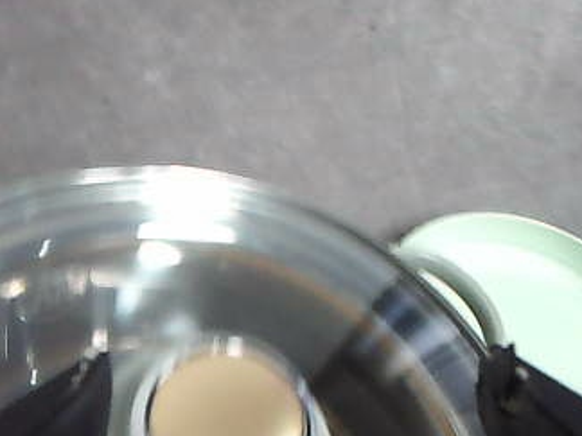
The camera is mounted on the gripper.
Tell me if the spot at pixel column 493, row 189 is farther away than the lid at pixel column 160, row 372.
yes

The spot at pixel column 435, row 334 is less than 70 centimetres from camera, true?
yes

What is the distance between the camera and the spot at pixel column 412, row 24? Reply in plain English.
The estimated depth of the spot at pixel column 412, row 24 from the camera is 66 centimetres.

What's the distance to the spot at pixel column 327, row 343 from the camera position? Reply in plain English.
The spot at pixel column 327, row 343 lies at roughly 33 centimetres from the camera.

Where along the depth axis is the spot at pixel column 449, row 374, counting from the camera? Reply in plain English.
The range from the camera to the spot at pixel column 449, row 374 is 31 centimetres.

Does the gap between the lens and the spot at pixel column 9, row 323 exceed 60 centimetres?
no

